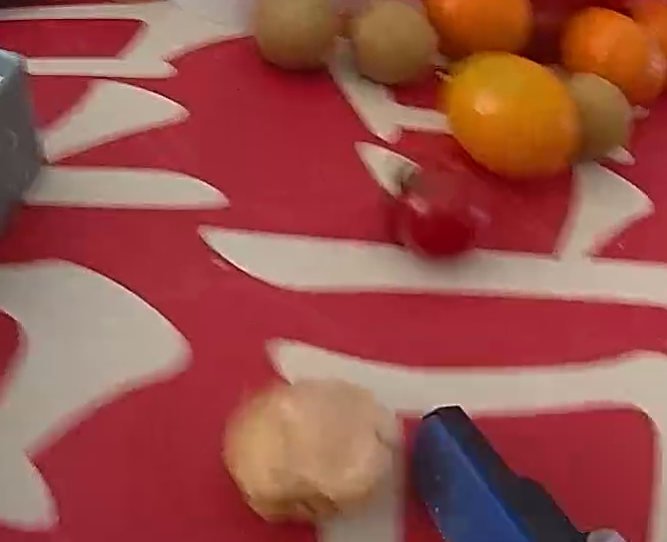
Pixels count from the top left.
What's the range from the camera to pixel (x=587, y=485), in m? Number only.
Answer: 0.122
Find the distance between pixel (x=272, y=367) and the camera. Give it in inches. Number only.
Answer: 4.9
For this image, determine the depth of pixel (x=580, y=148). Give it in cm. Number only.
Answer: 17.0
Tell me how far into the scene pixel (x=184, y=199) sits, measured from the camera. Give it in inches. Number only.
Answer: 5.6
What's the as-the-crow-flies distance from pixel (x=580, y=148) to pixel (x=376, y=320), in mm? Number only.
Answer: 87
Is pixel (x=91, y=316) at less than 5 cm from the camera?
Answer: No.
